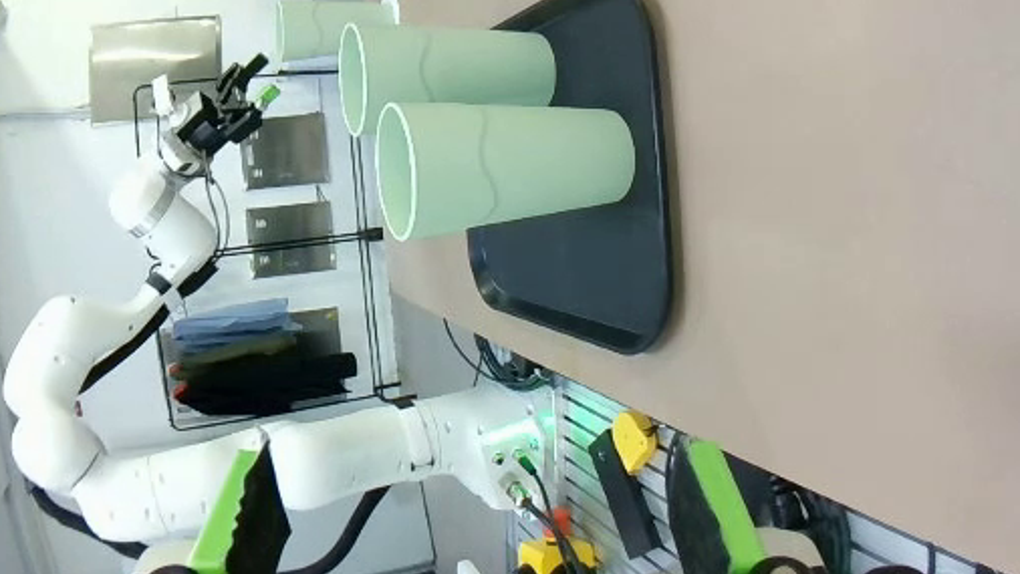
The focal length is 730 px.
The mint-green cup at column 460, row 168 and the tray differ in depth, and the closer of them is the mint-green cup.
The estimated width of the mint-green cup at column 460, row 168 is 71 mm.
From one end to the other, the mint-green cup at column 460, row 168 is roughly 172 mm.
